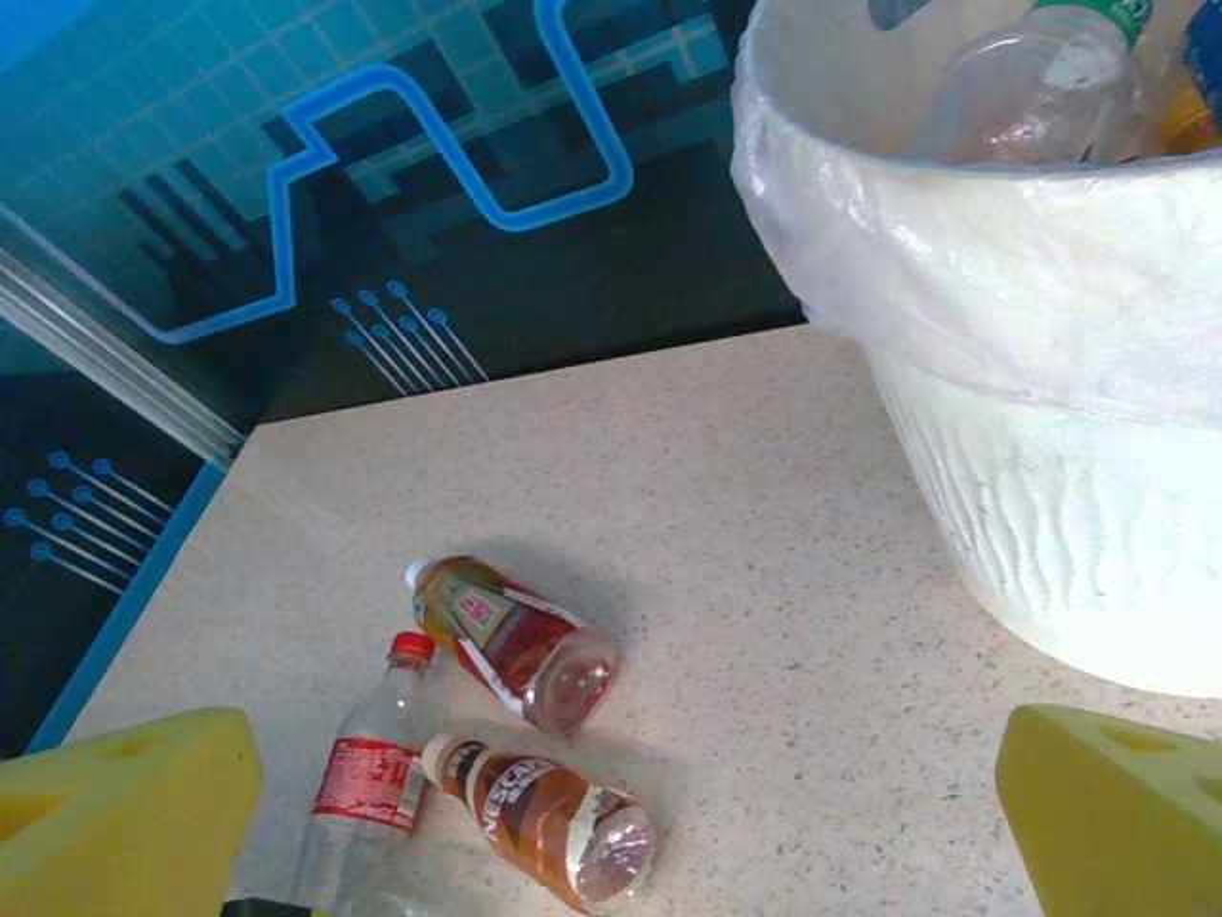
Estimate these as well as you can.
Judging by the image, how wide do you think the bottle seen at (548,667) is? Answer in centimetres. The bottle seen at (548,667) has a width of 6.1 centimetres.
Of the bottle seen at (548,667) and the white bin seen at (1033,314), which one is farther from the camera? Ranking the white bin seen at (1033,314) and the bottle seen at (548,667) by depth, the farther comes out as the bottle.
